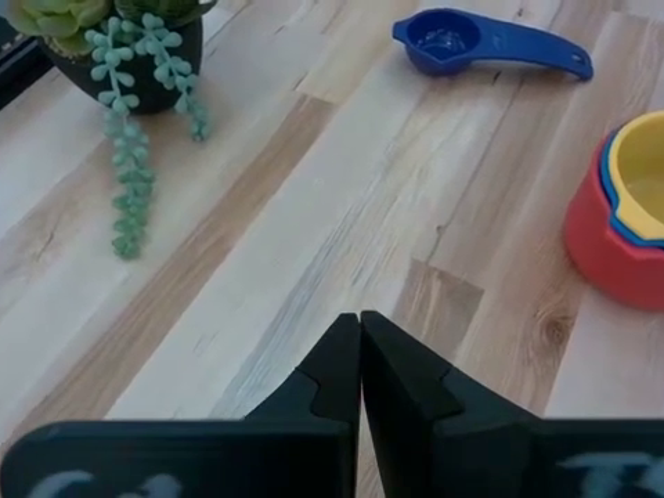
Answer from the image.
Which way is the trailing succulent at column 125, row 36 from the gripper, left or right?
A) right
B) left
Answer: B
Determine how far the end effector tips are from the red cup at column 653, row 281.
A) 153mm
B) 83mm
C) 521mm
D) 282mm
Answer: A
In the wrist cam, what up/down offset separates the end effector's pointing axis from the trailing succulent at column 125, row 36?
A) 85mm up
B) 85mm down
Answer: A
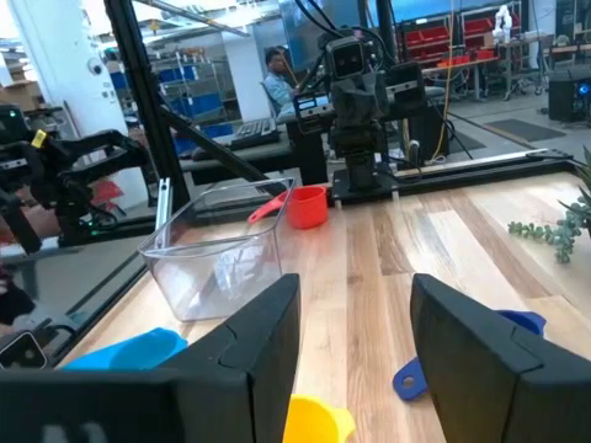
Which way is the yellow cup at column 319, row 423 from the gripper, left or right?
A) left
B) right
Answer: A
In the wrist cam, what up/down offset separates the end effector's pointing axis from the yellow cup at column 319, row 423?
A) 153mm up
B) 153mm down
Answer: B
